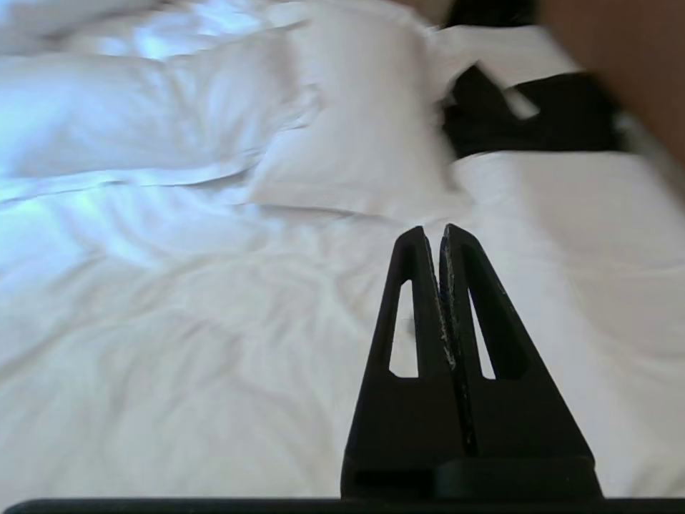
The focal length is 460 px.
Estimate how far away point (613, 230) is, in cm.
88.1
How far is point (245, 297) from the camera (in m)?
0.809
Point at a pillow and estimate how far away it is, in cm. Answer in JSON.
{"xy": [90, 119], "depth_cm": 96.3}
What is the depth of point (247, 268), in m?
0.860
